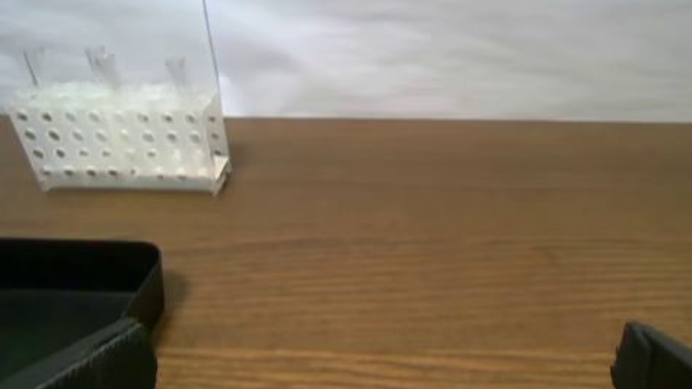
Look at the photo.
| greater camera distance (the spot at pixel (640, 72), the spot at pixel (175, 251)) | The spot at pixel (640, 72). |
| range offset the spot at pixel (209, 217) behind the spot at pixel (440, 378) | 0.160 metres. |
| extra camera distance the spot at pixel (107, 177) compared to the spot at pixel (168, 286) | 0.118 metres. |
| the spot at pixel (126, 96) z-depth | 0.455 metres. |
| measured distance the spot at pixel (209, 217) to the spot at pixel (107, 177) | 0.121 metres. |
